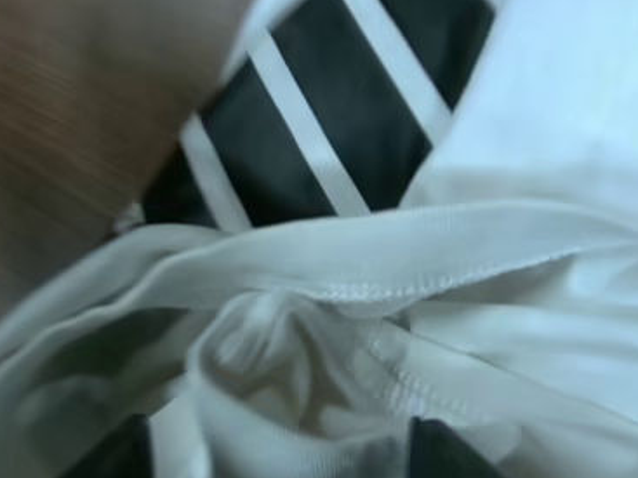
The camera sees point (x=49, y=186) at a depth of 23 cm.
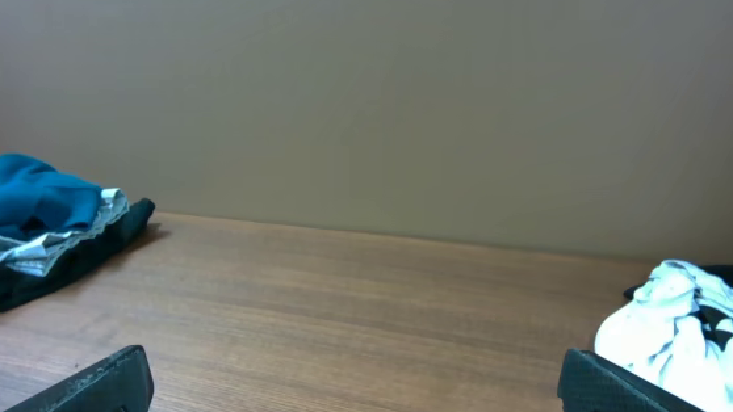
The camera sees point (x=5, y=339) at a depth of 42 cm.
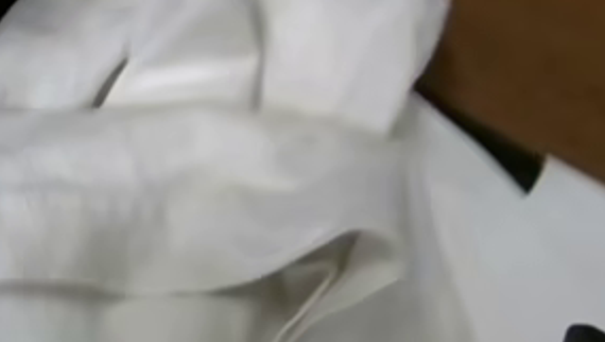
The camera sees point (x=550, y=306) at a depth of 20 cm.
